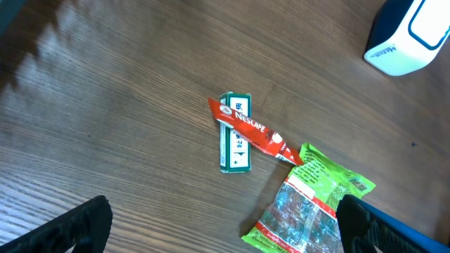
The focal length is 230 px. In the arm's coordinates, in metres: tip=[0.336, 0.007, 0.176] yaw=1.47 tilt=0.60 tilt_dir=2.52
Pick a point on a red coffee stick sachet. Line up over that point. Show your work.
Red coffee stick sachet: pixel (263, 137)
Where the gripper would land: (173, 163)
Gap right in the image ≈ 0.105 m
Gap up in the image ≈ 0.033 m
Image right, in the arm's axes = (cos(yaw), sin(yaw)) = (cos(1.47), sin(1.47)) = (0.101, 0.995)
Image up, in the arm's axes = (-sin(yaw), cos(yaw)) = (-0.995, 0.101)
Move = gap right * image right + gap up * image up = 0.105 * (0.101, 0.995) + 0.033 * (-0.995, 0.101) = (-0.022, 0.108) m
Target = tip + move = (0.336, 0.007) + (-0.022, 0.108) = (0.314, 0.115) m
Distance to move = sqrt((-0.022)^2 + 0.108^2) = 0.110 m
Lined up before the move (within 0.02 m)? 0.110 >= 0.02, so no
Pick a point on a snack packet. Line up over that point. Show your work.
Snack packet: pixel (296, 228)
Where the gripper would land: (173, 163)
Gap right in the image ≈ 0.163 m
Gap up in the image ≈ -0.089 m
Image right, in the arm's axes = (cos(yaw), sin(yaw)) = (cos(1.47), sin(1.47)) = (0.101, 0.995)
Image up, in the arm's axes = (-sin(yaw), cos(yaw)) = (-0.995, 0.101)
Move = gap right * image right + gap up * image up = 0.163 * (0.101, 0.995) + (-0.089) * (-0.995, 0.101) = (0.105, 0.153) m
Target = tip + move = (0.336, 0.007) + (0.105, 0.153) = (0.441, 0.160) m
Distance to move = sqrt(0.105^2 + 0.153^2) = 0.186 m
Lined up before the move (within 0.02 m)? 0.186 >= 0.02, so no
